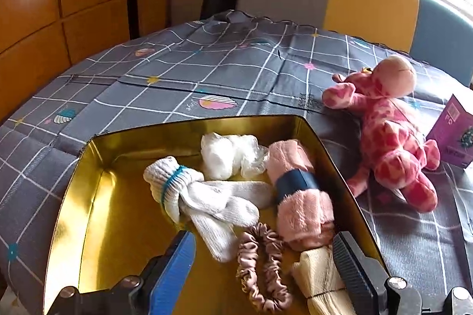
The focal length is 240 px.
<question>Distance from camera: which is greater, the pink giraffe at x=389, y=136 or the scrunchie at x=263, y=272?</question>
<answer>The pink giraffe, by depth.</answer>
<question>The scrunchie at x=263, y=272: how wide? No need to be exact.</question>
<answer>Looks like 4 centimeters.</answer>
<question>camera to the cream roll at x=331, y=303 distance pls
No need to be exact.</question>
<answer>It's 16 centimeters away.</answer>
<question>How far off is the pink roll at x=300, y=194 from the cloth at x=227, y=67? No need to be exact.</question>
<answer>I get 39 centimeters.</answer>
